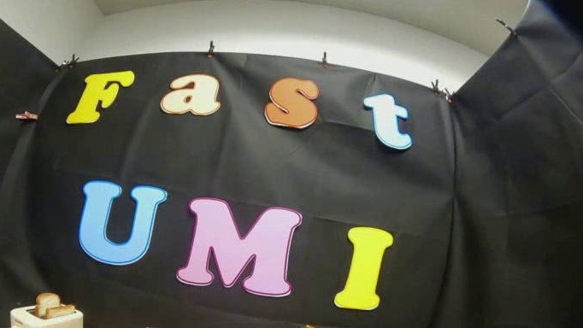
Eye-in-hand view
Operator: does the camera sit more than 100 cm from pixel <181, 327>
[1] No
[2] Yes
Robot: 1
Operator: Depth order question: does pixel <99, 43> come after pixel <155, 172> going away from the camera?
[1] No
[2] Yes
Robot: 2
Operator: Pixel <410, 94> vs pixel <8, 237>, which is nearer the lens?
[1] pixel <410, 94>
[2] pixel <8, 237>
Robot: 2
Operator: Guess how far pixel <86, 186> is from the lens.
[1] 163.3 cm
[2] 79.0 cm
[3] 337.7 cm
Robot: 2
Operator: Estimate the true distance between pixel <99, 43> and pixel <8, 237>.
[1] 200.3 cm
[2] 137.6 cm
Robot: 2
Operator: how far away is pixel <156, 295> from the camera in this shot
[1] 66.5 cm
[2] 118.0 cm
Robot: 1
